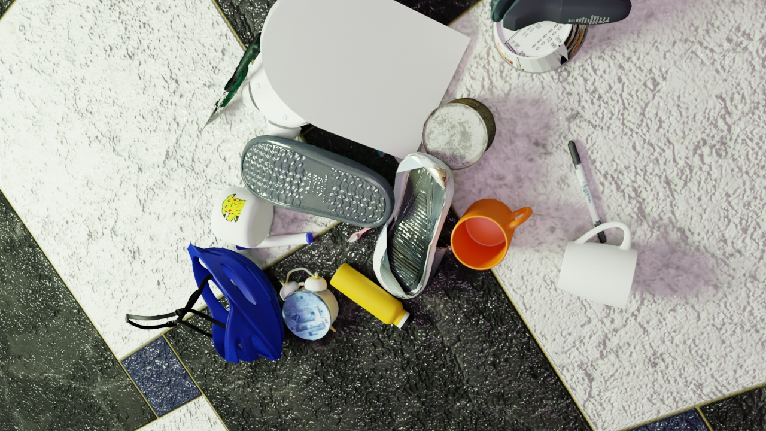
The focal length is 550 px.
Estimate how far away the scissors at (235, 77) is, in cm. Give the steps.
Opposite edges: (259, 32), (204, 127)
Actual size across the line of sight ≈ 17.3 cm
Size in pixels = sqrt((259 - 204)^2 + (127 - 32)^2) = 110 px
Distance = focal length * actual size / size in pixels = 550 * 17.3 / 110 = 86.5 cm
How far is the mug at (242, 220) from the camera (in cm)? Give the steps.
Opposite edges: (210, 217), (273, 217)
Actual size across the line of sight ≈ 10.3 cm
Size in pixels = 273 - 210 = 63 px
Distance = focal length * actual size / size in pixels = 550 * 10.3 / 63 = 89.9 cm
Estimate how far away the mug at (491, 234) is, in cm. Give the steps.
Opposite edges: (504, 203), (464, 266)
Actual size across the line of sight ≈ 10.4 cm
Size in pixels = sqrt((504 - 464)^2 + (266 - 203)^2) = 75 px
Distance = focal length * actual size / size in pixels = 550 * 10.4 / 75 = 76.3 cm
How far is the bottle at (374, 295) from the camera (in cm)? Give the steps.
Opposite edges: (335, 272), (406, 322)
Actual size across the line of sight ≈ 14.0 cm
Size in pixels = sqrt((406 - 335)^2 + (322 - 272)^2) = 87 px
Distance = focal length * actual size / size in pixels = 550 * 14.0 / 87 = 88.5 cm
